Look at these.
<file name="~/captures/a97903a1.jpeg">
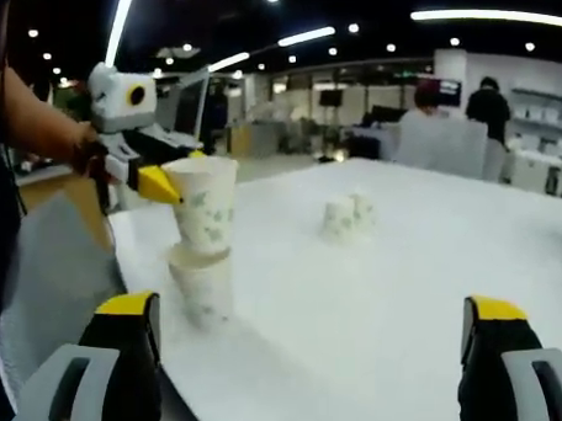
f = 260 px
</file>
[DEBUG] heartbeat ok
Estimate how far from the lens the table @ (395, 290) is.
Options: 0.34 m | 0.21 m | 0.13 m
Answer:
0.34 m
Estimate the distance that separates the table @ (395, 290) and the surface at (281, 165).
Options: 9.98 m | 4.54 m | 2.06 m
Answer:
4.54 m
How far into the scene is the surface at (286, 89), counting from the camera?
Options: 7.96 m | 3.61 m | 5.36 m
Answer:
5.36 m
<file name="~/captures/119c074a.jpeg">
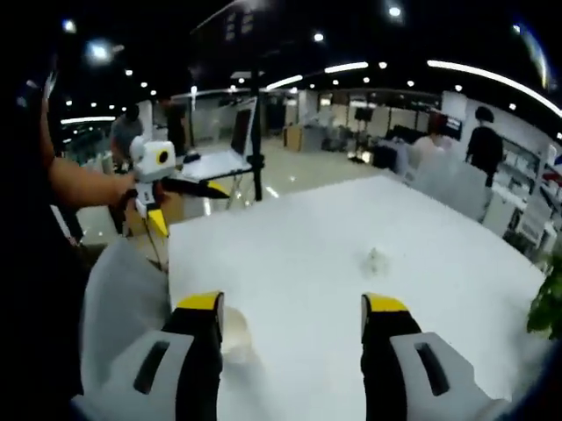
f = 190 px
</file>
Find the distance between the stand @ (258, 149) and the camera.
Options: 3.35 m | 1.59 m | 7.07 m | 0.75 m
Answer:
0.75 m
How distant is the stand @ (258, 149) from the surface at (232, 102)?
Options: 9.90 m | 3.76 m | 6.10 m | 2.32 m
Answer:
6.10 m
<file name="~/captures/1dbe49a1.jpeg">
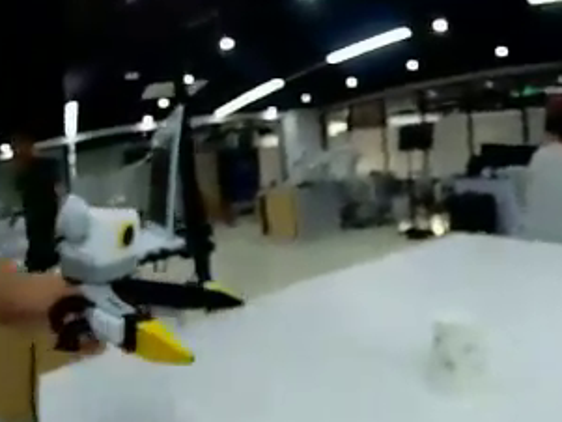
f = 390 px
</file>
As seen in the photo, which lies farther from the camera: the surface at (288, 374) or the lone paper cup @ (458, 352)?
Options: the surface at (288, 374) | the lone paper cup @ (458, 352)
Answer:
the surface at (288, 374)
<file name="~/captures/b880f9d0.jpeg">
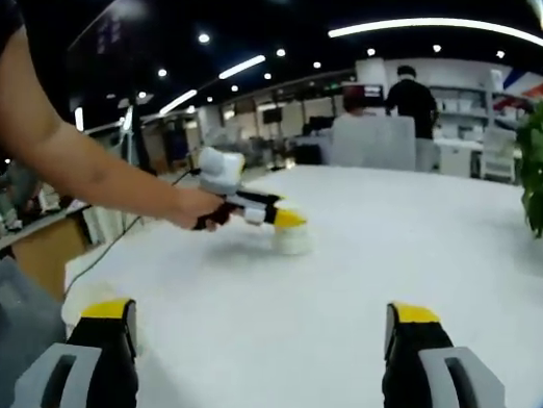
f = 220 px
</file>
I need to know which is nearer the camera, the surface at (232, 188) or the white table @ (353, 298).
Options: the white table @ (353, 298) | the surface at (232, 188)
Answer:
the white table @ (353, 298)
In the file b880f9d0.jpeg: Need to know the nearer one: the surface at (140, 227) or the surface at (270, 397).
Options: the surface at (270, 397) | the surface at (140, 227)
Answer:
the surface at (270, 397)
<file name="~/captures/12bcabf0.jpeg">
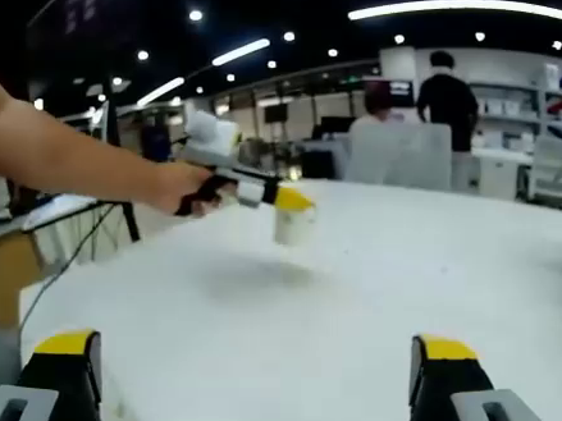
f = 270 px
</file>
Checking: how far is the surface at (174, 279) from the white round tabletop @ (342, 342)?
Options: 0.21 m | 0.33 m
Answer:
0.33 m
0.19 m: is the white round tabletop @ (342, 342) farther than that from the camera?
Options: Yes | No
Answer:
Yes
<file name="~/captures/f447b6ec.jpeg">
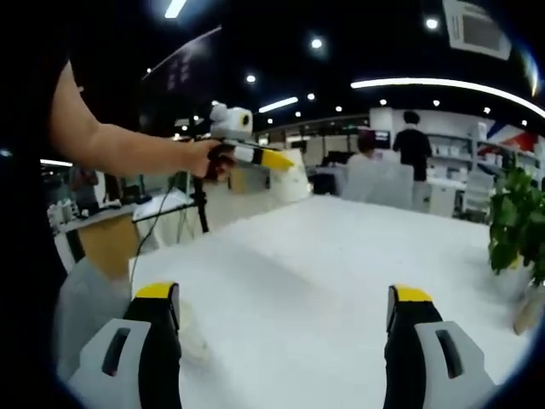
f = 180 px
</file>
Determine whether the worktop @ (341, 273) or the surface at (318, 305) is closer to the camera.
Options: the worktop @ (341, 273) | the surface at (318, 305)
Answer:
the surface at (318, 305)
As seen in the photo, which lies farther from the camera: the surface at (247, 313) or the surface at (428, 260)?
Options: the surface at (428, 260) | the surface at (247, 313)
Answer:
the surface at (428, 260)
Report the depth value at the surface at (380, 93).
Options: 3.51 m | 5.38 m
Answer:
3.51 m
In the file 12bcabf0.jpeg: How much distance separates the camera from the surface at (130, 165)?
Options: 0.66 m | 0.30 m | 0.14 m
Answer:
0.30 m
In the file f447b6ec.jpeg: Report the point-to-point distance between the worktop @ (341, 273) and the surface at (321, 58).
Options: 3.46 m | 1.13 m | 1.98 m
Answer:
3.46 m
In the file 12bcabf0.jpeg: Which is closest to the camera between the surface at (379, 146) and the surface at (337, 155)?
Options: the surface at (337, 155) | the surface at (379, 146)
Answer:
the surface at (379, 146)
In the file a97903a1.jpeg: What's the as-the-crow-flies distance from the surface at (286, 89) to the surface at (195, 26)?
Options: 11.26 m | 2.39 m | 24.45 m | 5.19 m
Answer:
5.19 m
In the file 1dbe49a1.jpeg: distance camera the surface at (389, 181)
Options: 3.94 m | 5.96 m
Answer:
5.96 m
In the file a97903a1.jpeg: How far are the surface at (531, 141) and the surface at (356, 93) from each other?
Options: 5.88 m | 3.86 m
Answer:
3.86 m
